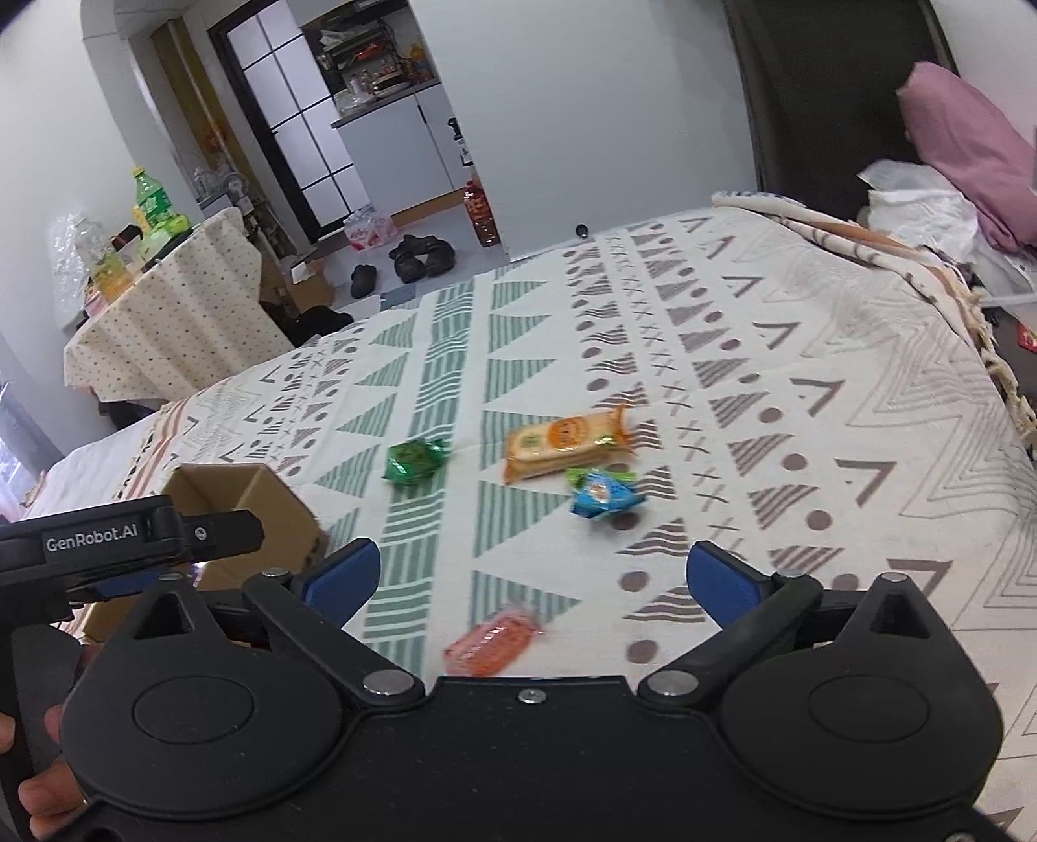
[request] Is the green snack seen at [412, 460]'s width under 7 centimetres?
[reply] yes
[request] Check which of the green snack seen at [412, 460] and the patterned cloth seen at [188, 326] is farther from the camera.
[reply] the patterned cloth
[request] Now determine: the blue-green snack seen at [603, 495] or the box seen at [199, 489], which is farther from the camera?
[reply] the box
